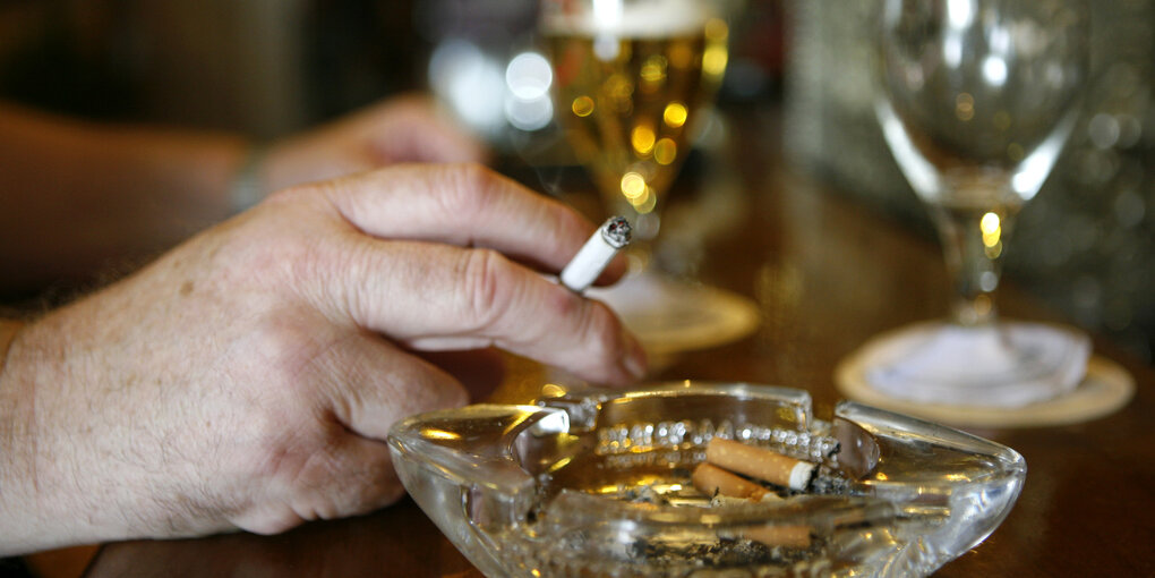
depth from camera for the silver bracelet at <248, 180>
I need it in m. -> around 0.860 m
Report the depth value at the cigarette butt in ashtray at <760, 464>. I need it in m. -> around 0.411 m
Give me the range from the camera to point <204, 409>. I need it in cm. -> around 43.5 cm
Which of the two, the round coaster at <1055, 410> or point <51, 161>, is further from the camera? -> point <51, 161>
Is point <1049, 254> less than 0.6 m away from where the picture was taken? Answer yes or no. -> no
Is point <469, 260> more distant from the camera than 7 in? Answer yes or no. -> yes
